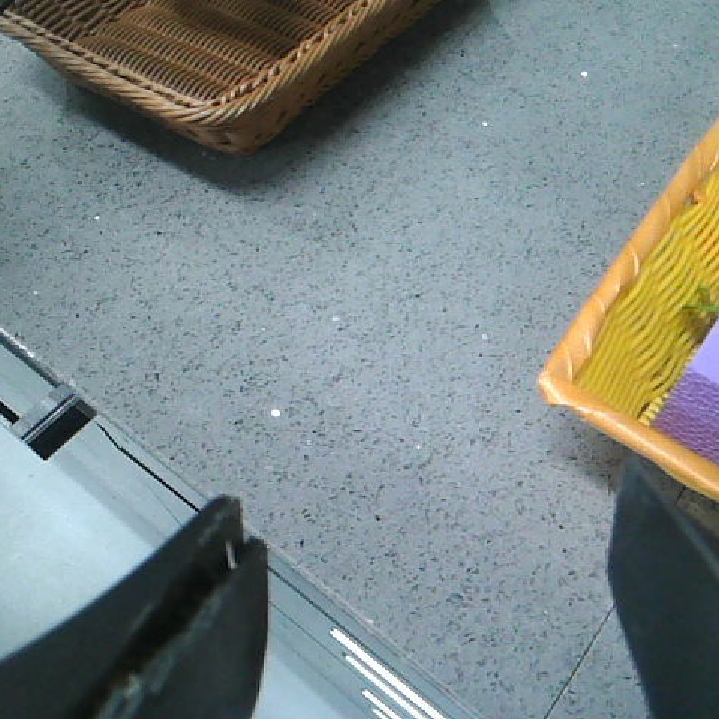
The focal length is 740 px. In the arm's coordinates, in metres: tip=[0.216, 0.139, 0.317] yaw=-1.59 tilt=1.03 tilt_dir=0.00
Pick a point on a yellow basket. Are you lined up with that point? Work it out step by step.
Yellow basket: at (623, 352)
Going straight down, the gripper lands: below the image
Error right in the image ≈ 0.079 m
Error up in the image ≈ 0.148 m
Image right, in the arm's axes = (cos(yaw), sin(yaw)) = (cos(-1.59), sin(-1.59)) = (-0.019, -1.000)
Image up, in the arm's axes = (-sin(yaw), cos(yaw)) = (1.000, -0.019)
Move = error right × image right + error up × image up = 0.079 × (-0.019, -1.000) + 0.148 × (1.000, -0.019) = (0.146, -0.082) m
Goal = tip + move = (0.216, 0.139) + (0.146, -0.082) = (0.362, 0.057) m
Distance to move = √(0.146² + (-0.082)²) = 0.167 m
Lined up (within 0.02 m)? 0.167 ≥ 0.02, so no
